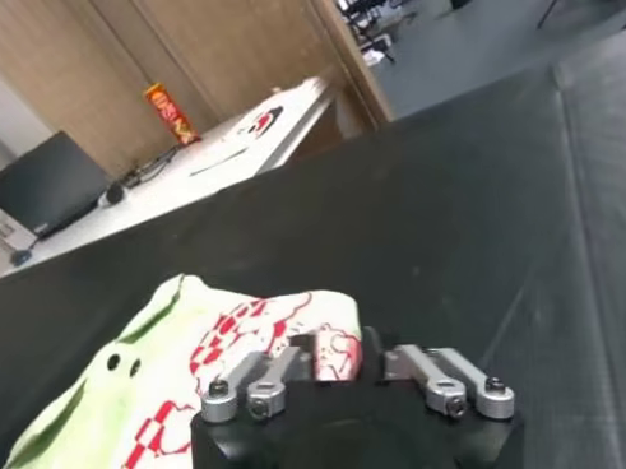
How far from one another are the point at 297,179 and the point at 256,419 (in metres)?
0.43

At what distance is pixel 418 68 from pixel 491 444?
3828mm

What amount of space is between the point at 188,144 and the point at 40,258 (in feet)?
1.94

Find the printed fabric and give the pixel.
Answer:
[168, 363]

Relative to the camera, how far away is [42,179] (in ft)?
4.63

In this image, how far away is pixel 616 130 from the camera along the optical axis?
282 mm

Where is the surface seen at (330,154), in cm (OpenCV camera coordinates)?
(2.4, -10.5, 55.8)

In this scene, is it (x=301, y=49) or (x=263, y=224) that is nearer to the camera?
(x=263, y=224)

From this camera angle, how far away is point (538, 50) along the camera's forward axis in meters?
2.48

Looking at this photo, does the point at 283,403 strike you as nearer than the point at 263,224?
Yes

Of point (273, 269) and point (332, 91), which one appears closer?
point (273, 269)

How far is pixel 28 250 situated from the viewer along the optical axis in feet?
5.00

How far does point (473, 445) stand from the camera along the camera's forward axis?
13.3cm

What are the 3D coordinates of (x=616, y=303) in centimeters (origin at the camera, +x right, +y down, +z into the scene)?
(14.2, 3.2, 19.1)

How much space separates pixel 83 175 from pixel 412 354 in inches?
60.07

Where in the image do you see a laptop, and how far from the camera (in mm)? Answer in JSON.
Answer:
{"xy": [46, 185], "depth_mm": 1424}

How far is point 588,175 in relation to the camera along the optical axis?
0.869ft

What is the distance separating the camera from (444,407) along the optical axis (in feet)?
0.48

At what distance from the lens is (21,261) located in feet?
4.84
